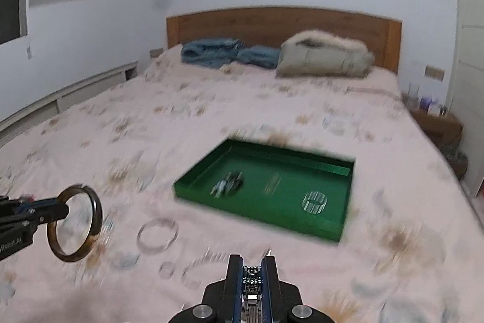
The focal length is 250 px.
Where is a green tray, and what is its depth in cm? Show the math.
Location: (298, 191)
Edge pixels: (186, 172), (348, 201)
Apparent size = sqrt((348 - 186)^2 + (201 - 172)^2) = 165 px
True size ≈ 31.2 cm
Depth = focal length * true size / apparent size = 250 * 31.2 / 165 = 47.3 cm
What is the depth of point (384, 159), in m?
0.560
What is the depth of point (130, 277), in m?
0.311
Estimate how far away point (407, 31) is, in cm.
124.1
